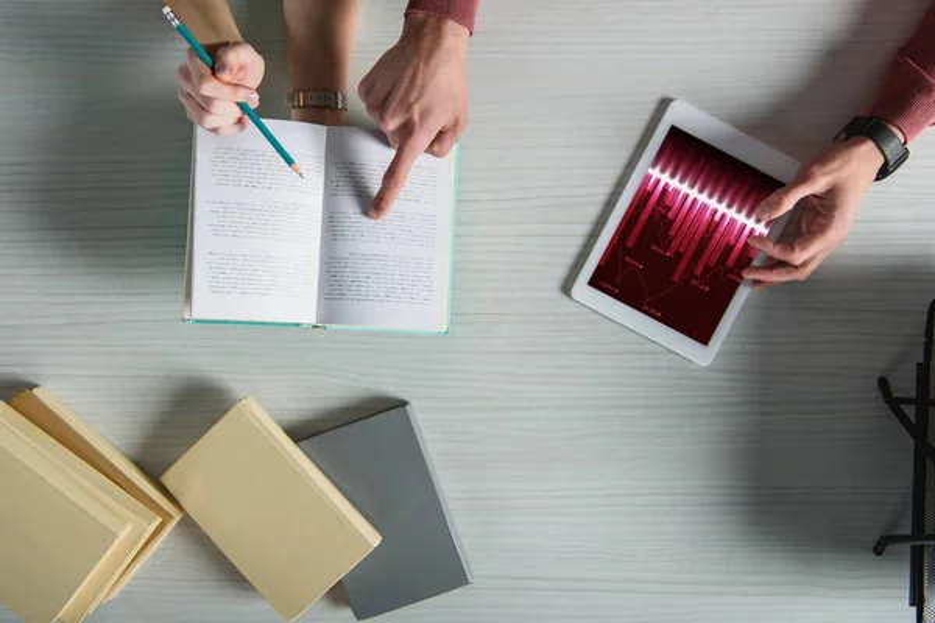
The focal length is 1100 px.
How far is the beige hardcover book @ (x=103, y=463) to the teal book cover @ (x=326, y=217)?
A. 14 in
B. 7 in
A
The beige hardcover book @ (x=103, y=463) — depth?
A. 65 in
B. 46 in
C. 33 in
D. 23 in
B
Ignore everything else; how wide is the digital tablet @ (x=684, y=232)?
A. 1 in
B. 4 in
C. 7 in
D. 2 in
C
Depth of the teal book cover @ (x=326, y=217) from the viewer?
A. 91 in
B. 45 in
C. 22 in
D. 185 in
B
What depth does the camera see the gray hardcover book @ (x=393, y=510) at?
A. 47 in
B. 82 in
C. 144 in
A
